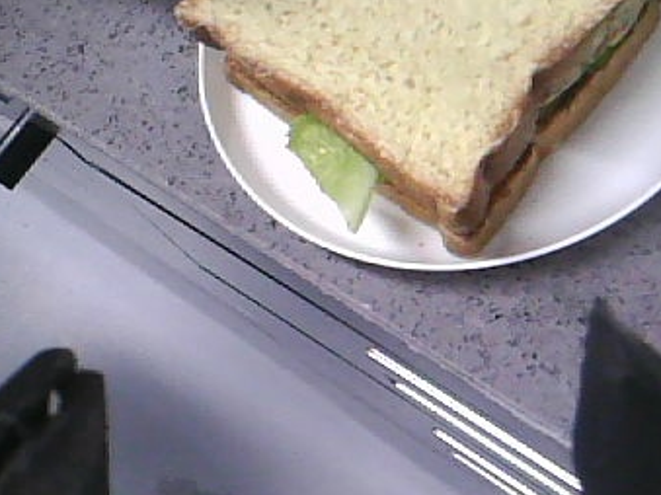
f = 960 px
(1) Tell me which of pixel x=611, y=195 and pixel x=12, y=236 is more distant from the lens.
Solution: pixel x=12, y=236
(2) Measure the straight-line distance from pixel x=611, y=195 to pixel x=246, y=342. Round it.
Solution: 1.1m
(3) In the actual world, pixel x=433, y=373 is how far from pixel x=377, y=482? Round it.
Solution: 0.9m
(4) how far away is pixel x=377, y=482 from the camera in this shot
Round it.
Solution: 1.2m
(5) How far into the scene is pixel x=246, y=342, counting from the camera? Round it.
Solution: 1.3m
